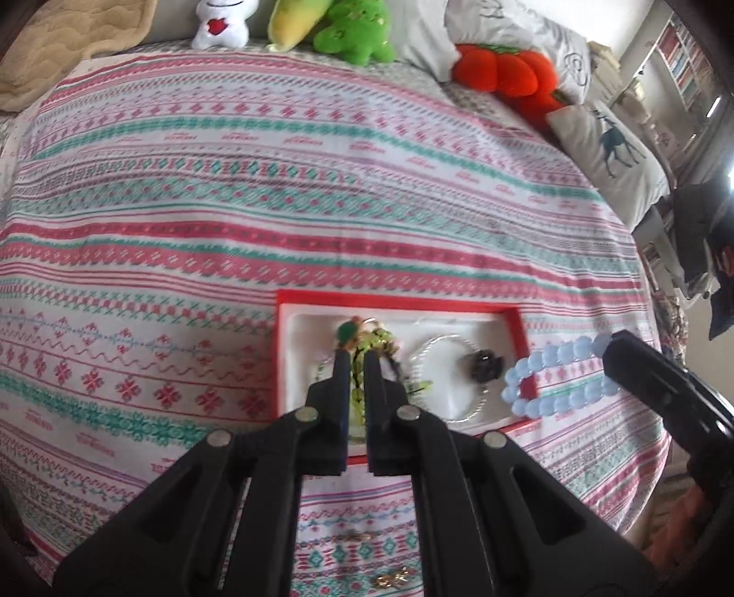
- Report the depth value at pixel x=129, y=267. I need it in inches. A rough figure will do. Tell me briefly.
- The z-distance from the camera to pixel x=129, y=267 is 6in.
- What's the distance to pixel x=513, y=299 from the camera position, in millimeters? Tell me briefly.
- Pixel x=513, y=299 has a depth from the camera of 266mm.
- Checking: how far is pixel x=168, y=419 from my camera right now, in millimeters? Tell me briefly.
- Measured from the camera, pixel x=168, y=419 is 130mm away.
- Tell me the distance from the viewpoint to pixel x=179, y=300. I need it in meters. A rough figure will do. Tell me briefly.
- The range from the camera to pixel x=179, y=300 is 0.17m.
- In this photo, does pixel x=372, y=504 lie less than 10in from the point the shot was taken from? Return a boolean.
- true
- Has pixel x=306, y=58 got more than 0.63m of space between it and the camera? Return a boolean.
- false
